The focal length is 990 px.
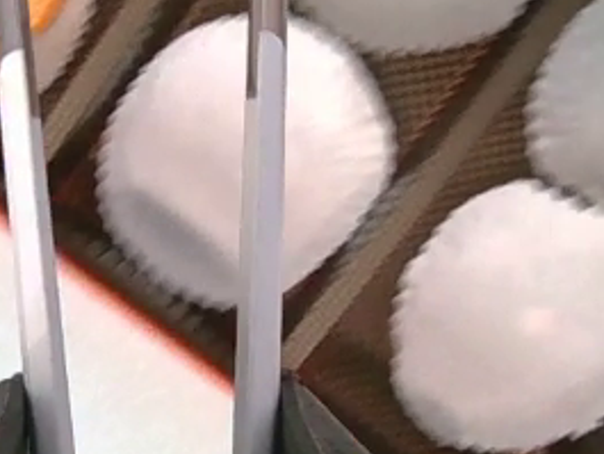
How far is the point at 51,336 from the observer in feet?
0.443

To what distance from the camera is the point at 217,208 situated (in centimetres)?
34.8

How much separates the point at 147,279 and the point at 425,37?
0.398 feet

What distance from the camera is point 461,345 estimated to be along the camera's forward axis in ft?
1.158

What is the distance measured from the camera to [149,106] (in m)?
0.339

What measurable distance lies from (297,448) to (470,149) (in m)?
0.233

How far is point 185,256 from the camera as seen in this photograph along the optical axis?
0.344 metres

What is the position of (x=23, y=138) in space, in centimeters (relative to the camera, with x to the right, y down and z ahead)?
(-4.1, -1.3, 14.0)

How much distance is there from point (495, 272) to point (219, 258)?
0.095m

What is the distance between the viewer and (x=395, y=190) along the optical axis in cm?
33.2

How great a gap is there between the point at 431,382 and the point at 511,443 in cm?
3.4

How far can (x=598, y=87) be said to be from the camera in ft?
1.138

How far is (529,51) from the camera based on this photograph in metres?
0.315

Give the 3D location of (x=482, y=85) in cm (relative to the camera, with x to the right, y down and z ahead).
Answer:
(5.6, -4.4, 32.6)

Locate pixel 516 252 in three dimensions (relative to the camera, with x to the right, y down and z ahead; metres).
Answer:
(0.071, 0.009, 0.348)

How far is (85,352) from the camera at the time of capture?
35.9 centimetres

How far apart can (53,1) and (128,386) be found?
14.1cm

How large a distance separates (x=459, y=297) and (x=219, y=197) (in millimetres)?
90
